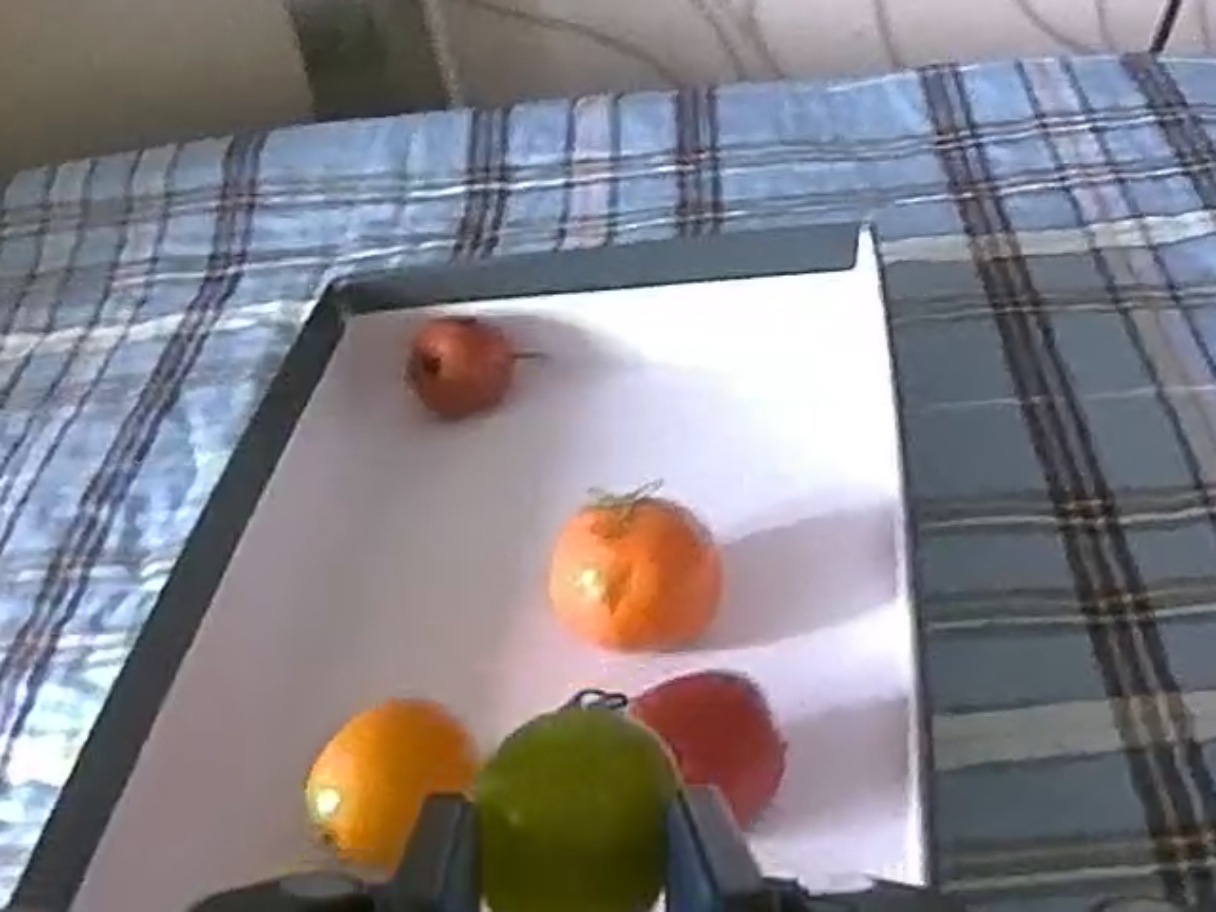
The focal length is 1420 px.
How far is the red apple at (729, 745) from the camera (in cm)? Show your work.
Real size ~ 3.1 cm
Edge pixels: (677, 678), (770, 798)
Size in the image = sqrt((770 - 677)**2 + (798 - 678)**2) = 152 px
Distance from the camera = focal length * real size / size in the image = 1420 * 3.1 / 152 = 29.0 cm
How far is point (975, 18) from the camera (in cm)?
68.0
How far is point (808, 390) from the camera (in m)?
0.411
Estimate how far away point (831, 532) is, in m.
0.363
